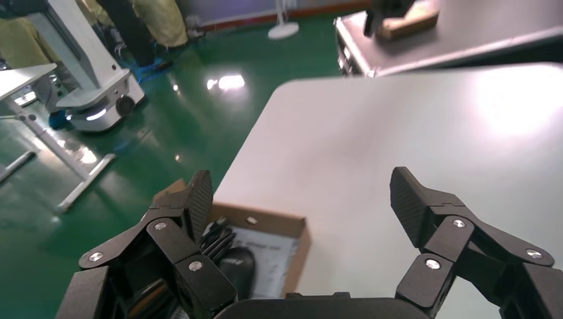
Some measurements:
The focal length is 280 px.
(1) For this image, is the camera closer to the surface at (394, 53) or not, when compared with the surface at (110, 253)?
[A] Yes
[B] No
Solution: [B]
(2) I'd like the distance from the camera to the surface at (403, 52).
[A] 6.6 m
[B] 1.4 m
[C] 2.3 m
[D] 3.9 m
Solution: [B]
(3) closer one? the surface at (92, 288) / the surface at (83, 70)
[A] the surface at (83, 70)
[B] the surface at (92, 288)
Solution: [B]
